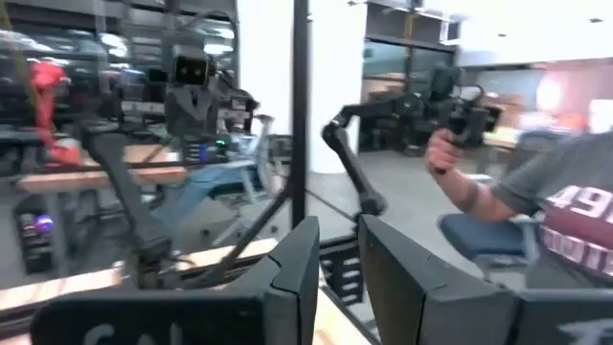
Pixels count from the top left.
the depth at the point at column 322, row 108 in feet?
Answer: 15.5
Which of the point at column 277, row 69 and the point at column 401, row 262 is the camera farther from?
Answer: point at column 277, row 69
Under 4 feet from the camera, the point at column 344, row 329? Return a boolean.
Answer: true
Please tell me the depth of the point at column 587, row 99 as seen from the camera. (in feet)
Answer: 12.2
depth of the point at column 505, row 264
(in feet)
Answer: 5.5
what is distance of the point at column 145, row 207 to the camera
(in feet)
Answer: 2.3
